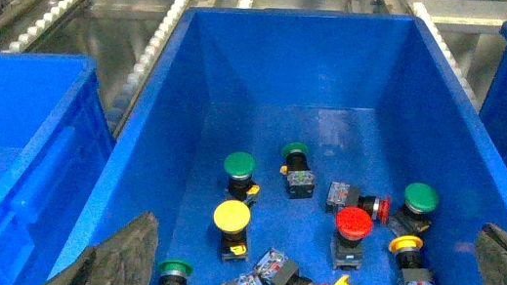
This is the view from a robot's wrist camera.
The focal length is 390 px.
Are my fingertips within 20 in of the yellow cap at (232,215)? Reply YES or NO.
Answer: YES
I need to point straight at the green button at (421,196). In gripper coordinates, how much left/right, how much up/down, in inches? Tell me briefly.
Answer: It's 6.1 in to the right and 8.1 in down.
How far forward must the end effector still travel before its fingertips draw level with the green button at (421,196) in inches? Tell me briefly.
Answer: 10.9 in or so.
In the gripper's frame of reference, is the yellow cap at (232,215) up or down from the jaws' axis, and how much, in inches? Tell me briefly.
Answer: Shift 8.5 in down.
